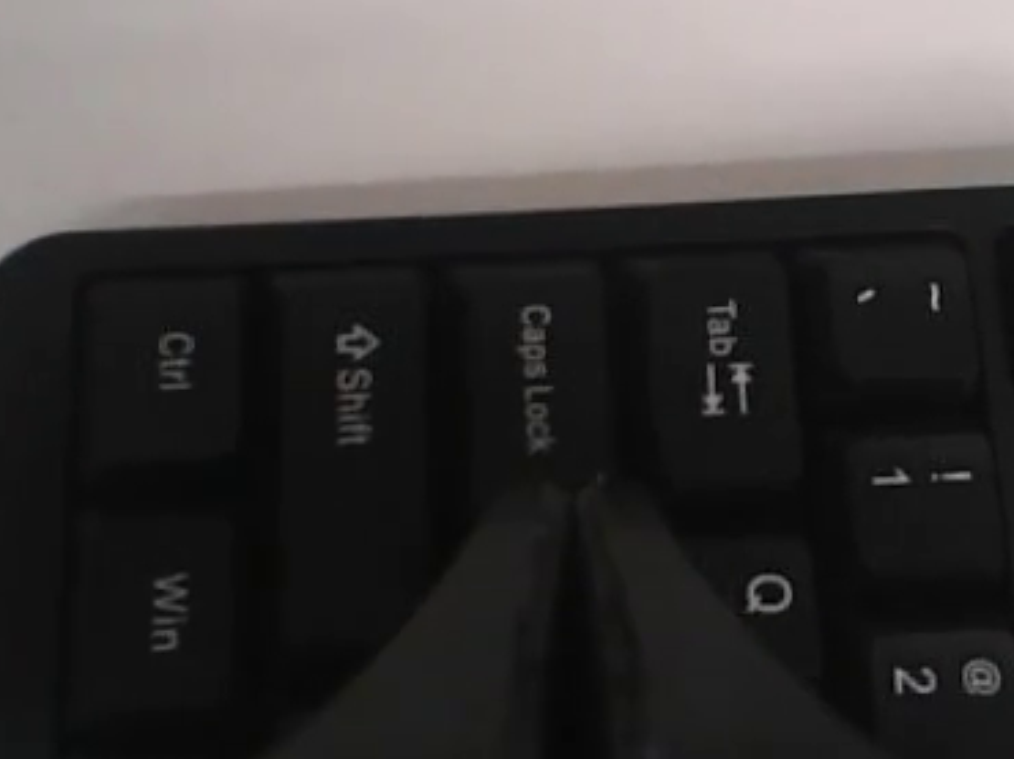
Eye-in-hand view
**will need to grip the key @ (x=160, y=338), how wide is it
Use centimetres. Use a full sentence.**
Measured across, the key @ (x=160, y=338) comes to 1.6 centimetres.

